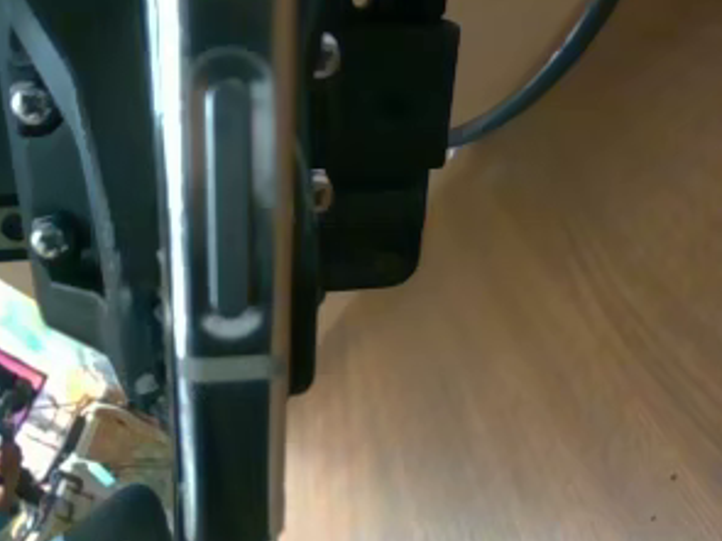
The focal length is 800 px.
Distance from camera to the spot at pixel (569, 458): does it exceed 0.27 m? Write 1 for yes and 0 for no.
1
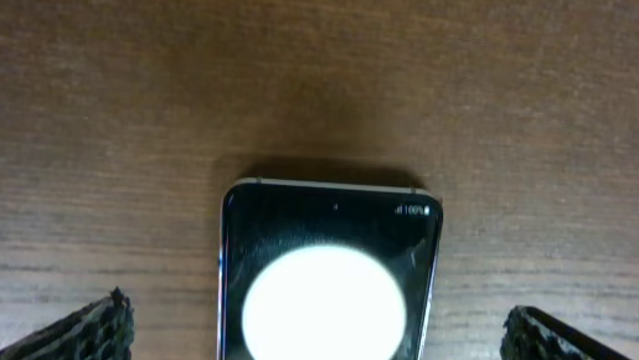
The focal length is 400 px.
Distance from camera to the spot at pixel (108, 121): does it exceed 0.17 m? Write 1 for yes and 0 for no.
0
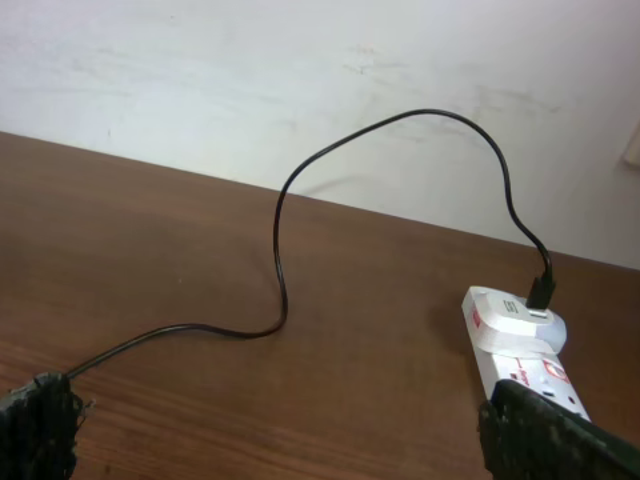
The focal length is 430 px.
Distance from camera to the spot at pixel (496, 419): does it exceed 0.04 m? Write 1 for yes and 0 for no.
1
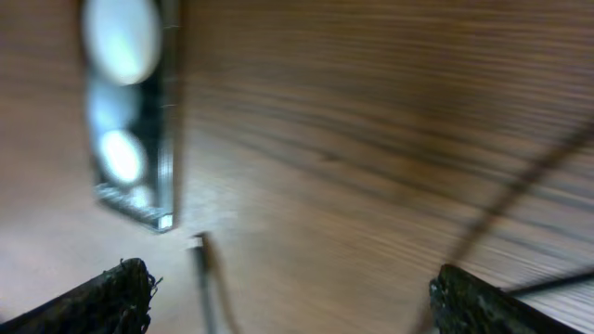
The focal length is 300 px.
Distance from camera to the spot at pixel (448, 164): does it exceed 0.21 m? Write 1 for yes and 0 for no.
0
